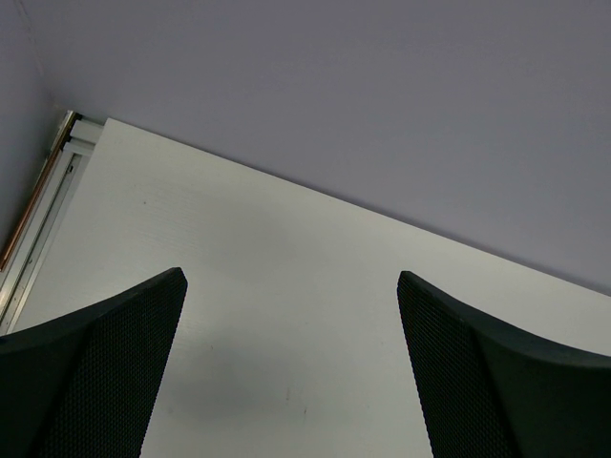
* **the point at (x=366, y=257) observed depth:** 49.0 centimeters
* **camera depth of the point at (x=256, y=104):** 35.3 centimeters
* **the point at (x=95, y=326) observed depth:** 8.8 centimeters
* **farther one between the point at (x=585, y=310) and the point at (x=537, y=148):** The point at (x=585, y=310)
* **shallower of the point at (x=490, y=337) and the point at (x=276, y=99):** The point at (x=490, y=337)
* **straight-line distance the point at (x=95, y=326) to the point at (x=537, y=148):** 37.7 centimeters
